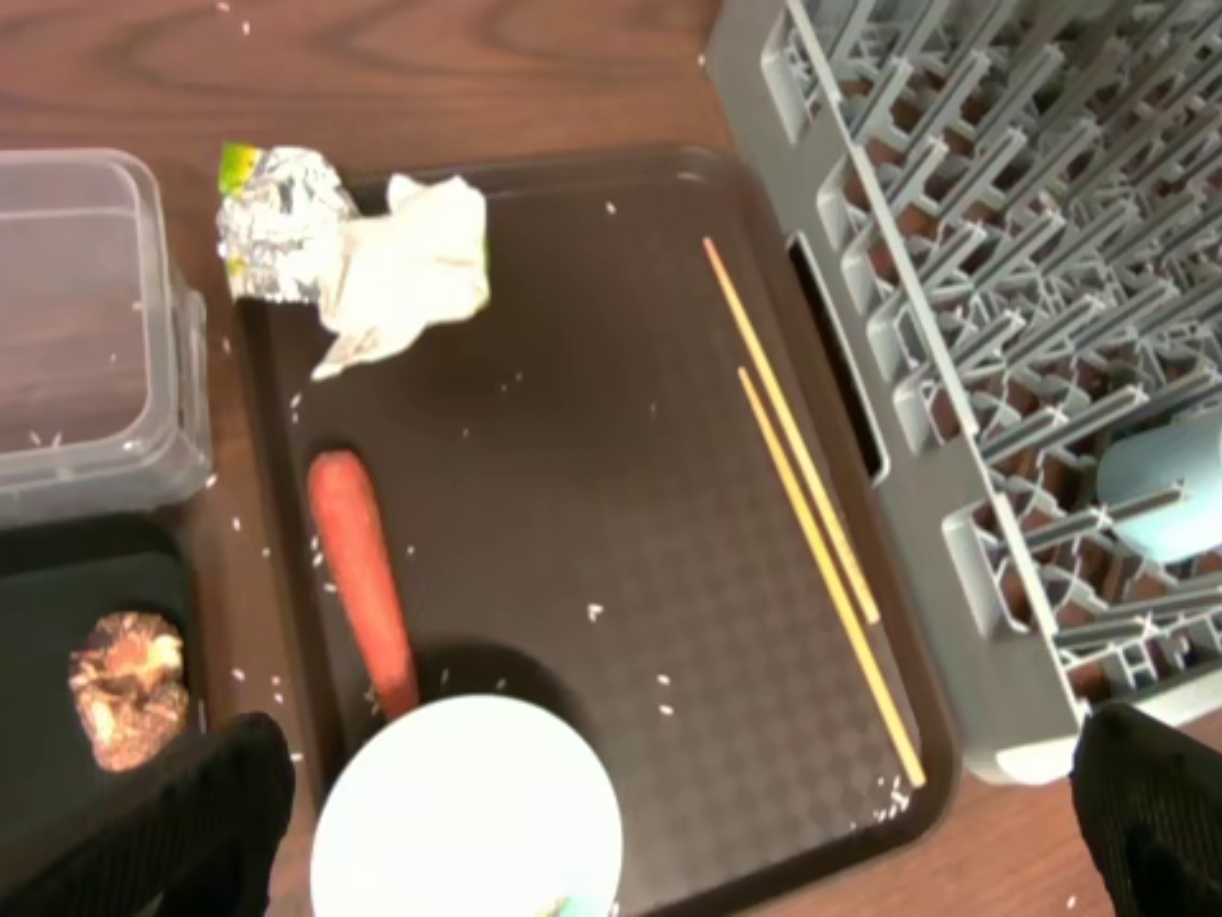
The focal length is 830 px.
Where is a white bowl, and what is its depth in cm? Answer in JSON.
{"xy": [469, 816], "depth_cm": 36.1}
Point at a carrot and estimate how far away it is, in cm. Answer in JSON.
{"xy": [347, 513], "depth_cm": 37.7}
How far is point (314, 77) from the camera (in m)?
0.472
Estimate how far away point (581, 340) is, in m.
0.454
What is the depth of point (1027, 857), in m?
0.425
